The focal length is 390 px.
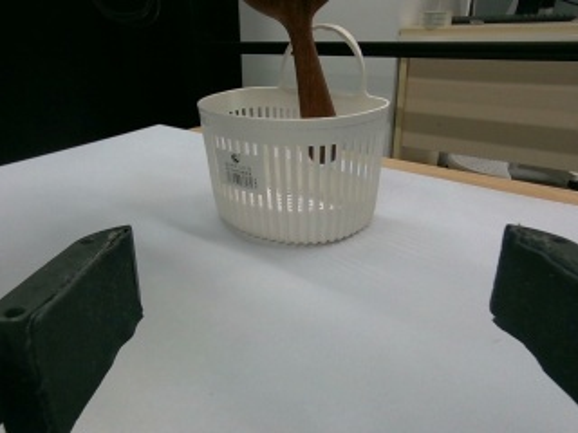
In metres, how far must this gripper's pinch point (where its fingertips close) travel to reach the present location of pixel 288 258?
0.18

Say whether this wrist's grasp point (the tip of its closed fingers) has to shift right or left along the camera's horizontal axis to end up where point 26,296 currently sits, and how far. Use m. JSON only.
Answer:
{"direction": "left", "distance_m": 0.048}

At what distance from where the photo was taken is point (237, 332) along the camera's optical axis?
0.23 m

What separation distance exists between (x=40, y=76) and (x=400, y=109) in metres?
1.20

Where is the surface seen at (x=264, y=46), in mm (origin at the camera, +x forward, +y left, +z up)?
(1392, 87, 608)

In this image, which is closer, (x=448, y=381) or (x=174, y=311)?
(x=448, y=381)

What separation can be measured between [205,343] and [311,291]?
0.254 ft

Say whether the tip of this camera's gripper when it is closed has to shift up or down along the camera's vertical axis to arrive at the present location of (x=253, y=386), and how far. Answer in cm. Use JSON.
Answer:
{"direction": "down", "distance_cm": 7.7}

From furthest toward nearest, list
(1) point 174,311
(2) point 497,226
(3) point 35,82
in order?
(3) point 35,82
(2) point 497,226
(1) point 174,311

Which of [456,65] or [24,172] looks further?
[456,65]

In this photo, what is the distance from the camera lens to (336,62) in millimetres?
1522

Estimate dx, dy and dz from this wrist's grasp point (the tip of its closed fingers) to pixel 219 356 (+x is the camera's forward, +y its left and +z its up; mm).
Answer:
(97, 44, -69)

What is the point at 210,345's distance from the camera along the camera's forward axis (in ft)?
0.71

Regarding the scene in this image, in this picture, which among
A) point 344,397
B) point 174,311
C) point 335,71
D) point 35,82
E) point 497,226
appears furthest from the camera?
point 335,71

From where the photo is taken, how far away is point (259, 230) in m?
0.31

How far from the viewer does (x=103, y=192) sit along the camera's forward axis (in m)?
0.42

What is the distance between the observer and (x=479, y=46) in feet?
3.23

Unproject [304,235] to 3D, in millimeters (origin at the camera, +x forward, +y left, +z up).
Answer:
(303, -12, -15)

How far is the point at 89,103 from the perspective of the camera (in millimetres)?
1278

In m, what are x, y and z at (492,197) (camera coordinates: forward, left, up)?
(0.385, -0.198, 0.019)

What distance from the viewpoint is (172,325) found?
231 millimetres

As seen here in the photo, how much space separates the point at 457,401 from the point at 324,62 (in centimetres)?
153.9

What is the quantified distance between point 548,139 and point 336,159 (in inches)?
49.58

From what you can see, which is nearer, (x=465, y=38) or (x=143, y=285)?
(x=143, y=285)

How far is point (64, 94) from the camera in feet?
3.98

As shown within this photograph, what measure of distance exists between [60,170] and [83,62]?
37.05 inches

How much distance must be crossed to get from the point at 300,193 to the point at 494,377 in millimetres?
162
